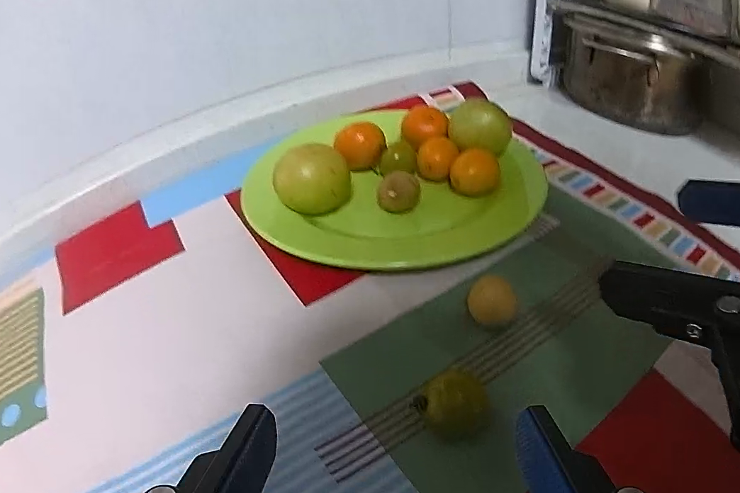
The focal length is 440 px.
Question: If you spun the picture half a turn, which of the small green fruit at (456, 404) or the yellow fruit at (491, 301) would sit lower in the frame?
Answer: the yellow fruit

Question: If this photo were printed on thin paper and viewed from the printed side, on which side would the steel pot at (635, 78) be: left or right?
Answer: right

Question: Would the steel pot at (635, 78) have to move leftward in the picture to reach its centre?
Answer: yes

